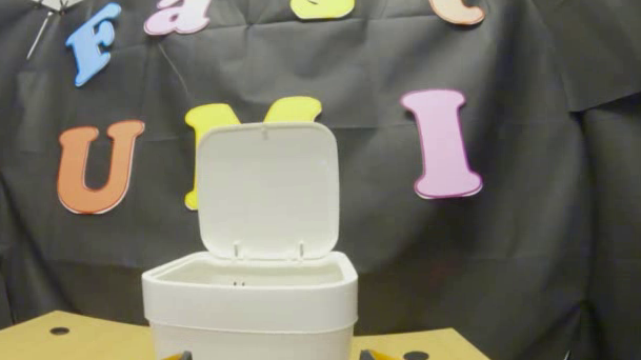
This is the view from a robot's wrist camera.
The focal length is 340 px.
The white plastic desktop garbage bin sits 264 millimetres from the camera.
For the bin lid, the width is 190 millimetres.
